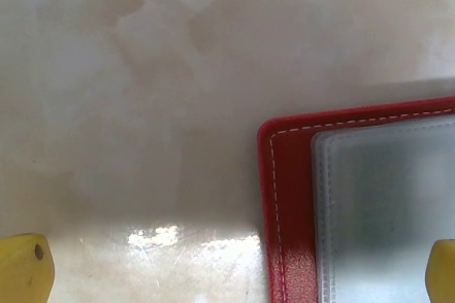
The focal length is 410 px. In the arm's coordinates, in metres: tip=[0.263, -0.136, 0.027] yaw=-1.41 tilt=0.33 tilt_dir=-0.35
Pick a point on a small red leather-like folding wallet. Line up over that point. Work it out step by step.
Small red leather-like folding wallet: pixel (336, 260)
Where the gripper would land: (229, 225)
Offset right in the picture ≈ 0.030 m
Offset up in the picture ≈ -0.012 m
Picture right, in the arm's axes = (cos(yaw), sin(yaw)) = (cos(-1.41), sin(-1.41)) = (0.160, -0.987)
Picture up, in the arm's axes = (-sin(yaw), cos(yaw)) = (0.987, 0.160)
Move = offset right × picture right + offset up × picture up = 0.030 × (0.160, -0.987) + (-0.012) × (0.987, 0.160) = (-0.007, -0.032) m
New position = tip + move = (0.263, -0.136) + (-0.007, -0.032) = (0.256, -0.168) m
Distance to move = √((-0.007)² + (-0.032)²) = 0.033 m
Lined up before moving (within 0.02 m)? 0.033 ≥ 0.02, so no
